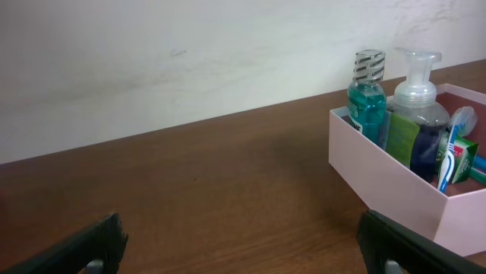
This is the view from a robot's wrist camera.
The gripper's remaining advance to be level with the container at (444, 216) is 7.9 centimeters.
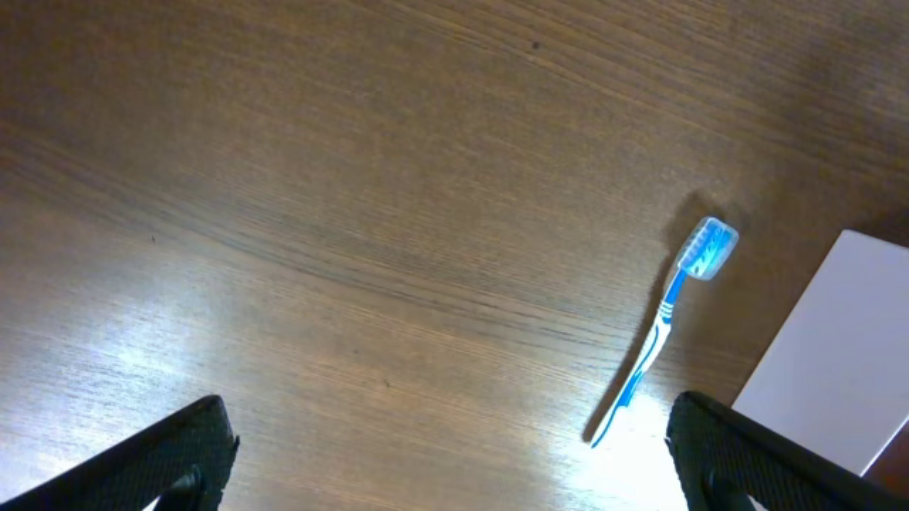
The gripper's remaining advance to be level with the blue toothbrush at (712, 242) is 18.2 centimeters.
